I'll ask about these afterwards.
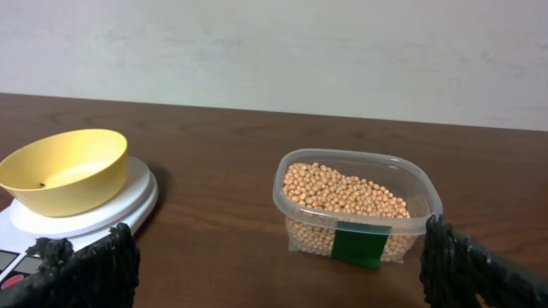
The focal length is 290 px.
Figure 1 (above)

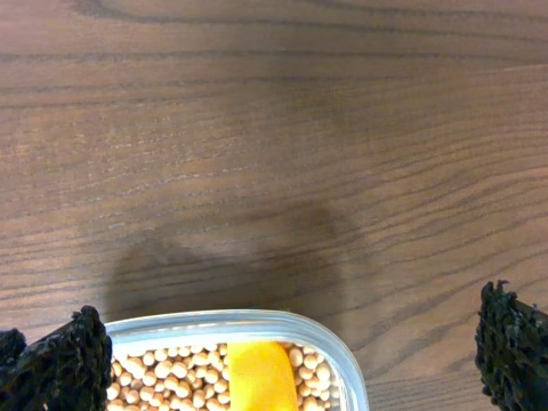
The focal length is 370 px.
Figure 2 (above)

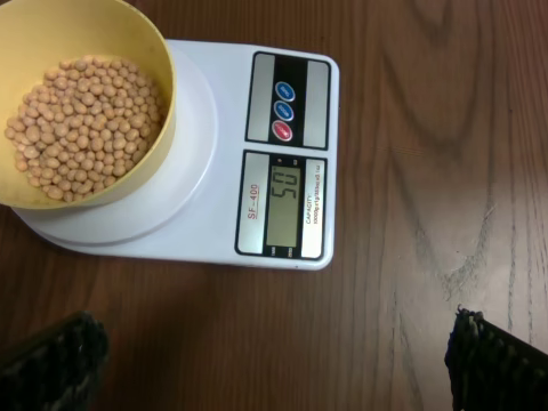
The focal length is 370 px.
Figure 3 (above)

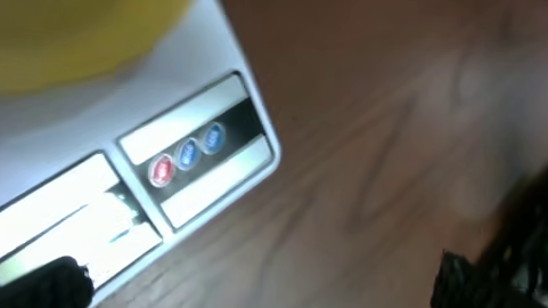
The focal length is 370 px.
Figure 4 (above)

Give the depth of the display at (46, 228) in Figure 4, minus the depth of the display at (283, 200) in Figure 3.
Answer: -9.2 cm
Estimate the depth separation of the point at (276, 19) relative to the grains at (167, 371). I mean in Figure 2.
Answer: 6.1 cm
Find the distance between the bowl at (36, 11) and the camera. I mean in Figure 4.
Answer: 11.3 cm
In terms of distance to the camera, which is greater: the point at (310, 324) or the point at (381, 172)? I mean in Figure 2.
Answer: the point at (381, 172)
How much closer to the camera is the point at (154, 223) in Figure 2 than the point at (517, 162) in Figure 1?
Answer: 21.7 cm
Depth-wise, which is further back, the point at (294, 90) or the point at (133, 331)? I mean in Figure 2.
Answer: the point at (294, 90)
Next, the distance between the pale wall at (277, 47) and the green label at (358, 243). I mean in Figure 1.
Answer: 40.8 cm
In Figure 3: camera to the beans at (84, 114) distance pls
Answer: 22.0 cm
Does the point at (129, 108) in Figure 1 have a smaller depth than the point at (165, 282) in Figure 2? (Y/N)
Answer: N
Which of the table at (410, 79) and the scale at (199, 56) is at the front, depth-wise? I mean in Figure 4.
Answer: the scale
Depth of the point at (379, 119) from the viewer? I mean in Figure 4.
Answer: 27.0 cm
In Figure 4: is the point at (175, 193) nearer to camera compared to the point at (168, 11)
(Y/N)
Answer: N
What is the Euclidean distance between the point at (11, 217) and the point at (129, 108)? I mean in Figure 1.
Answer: 36.8 cm
